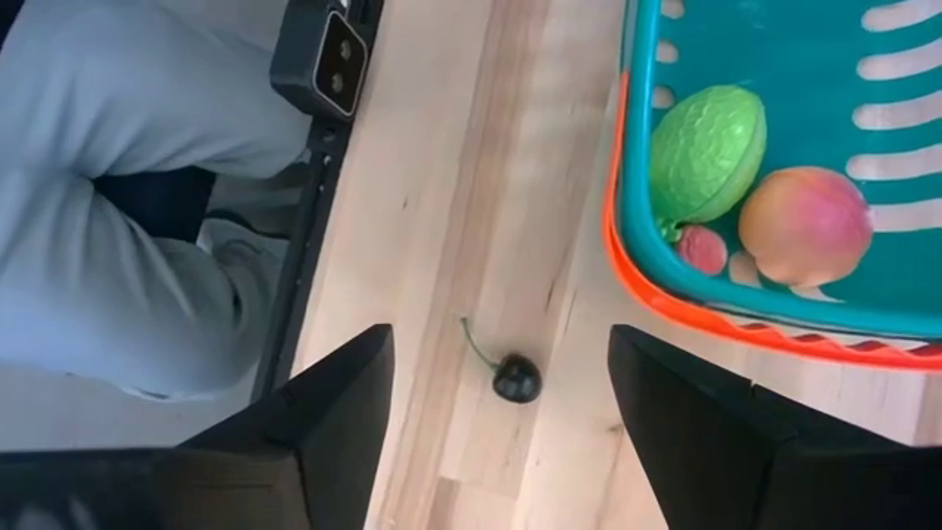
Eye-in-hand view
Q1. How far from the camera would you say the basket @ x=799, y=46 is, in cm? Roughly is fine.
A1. 25 cm.

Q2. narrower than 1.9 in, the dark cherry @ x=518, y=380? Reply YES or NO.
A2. YES.

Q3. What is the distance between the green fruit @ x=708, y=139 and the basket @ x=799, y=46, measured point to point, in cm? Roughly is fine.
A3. 10 cm.

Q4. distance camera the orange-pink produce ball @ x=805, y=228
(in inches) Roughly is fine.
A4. 8 in.

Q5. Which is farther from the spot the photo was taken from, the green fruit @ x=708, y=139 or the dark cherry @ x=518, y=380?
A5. The dark cherry.

